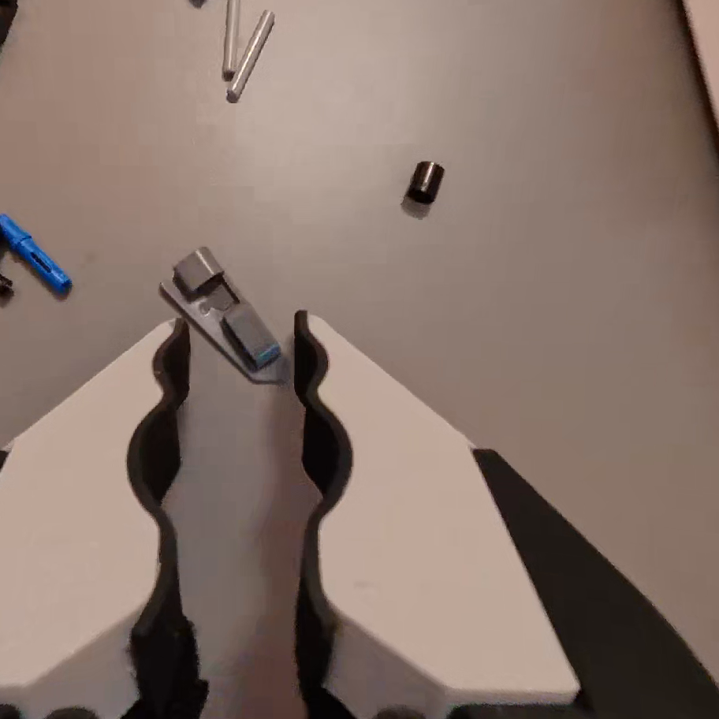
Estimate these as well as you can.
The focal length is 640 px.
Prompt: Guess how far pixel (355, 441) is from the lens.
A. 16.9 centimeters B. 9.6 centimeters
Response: B

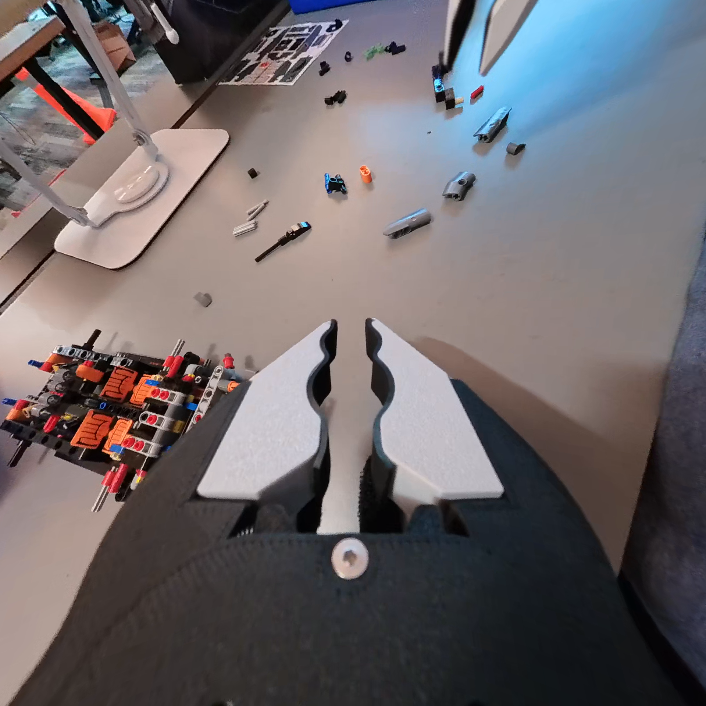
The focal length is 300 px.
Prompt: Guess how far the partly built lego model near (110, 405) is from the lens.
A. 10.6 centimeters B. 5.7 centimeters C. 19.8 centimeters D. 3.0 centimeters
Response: C

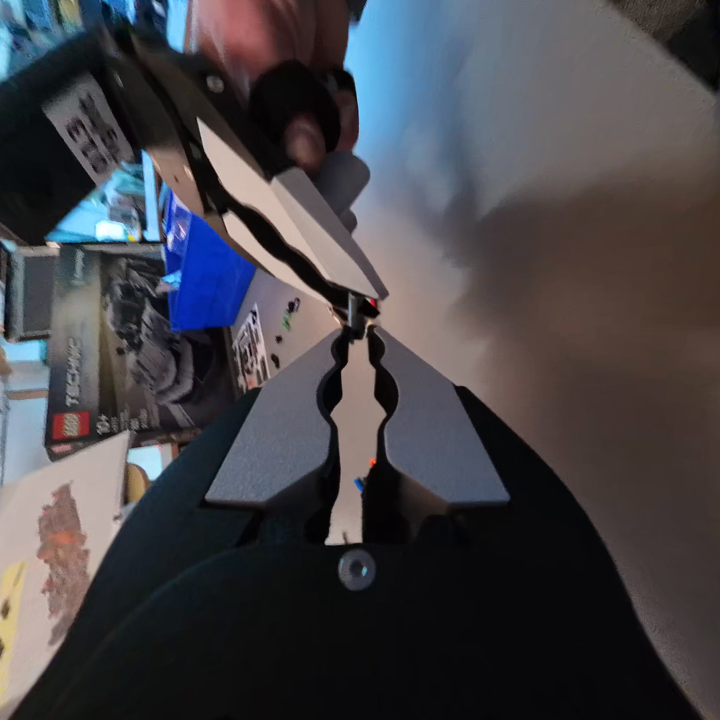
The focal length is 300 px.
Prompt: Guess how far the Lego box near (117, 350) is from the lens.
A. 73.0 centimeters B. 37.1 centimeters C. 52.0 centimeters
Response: C

